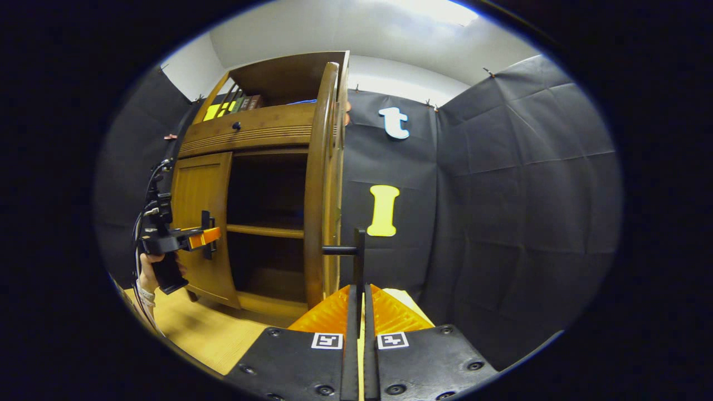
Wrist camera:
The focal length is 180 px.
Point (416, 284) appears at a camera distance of 101.3 centimetres.
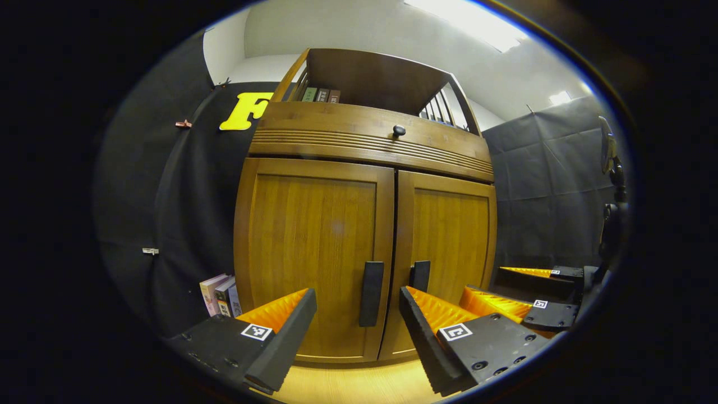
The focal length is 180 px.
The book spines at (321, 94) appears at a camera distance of 57.1 centimetres.
